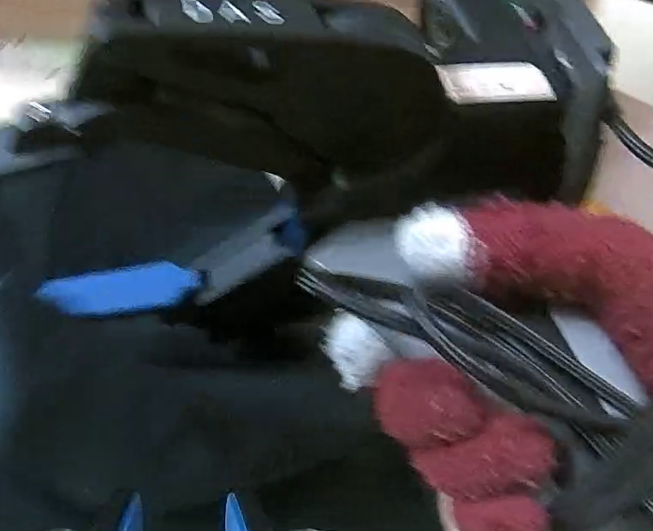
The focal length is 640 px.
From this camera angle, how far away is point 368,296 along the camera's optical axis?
157 mm

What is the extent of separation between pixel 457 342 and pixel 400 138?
0.167ft

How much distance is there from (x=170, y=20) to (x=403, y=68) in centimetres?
5.2

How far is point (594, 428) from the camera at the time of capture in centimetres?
13.2

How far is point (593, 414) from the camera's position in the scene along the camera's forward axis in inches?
5.20

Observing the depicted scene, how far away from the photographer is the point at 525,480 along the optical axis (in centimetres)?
13.7

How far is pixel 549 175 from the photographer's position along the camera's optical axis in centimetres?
17.7

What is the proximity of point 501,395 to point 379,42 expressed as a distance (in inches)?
3.20

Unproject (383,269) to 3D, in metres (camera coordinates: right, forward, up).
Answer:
(0.014, 0.157, -0.001)

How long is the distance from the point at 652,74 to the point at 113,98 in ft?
6.16

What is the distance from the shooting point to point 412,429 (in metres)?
0.14

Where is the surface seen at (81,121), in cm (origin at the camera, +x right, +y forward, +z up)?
(-5.0, 12.5, 3.2)

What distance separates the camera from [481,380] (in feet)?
0.46

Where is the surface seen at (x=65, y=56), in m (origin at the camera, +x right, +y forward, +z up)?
(-0.382, 0.886, 0.335)

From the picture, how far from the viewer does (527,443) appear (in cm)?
13.7

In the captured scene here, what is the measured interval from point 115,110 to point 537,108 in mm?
107

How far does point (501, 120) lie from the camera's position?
160 mm
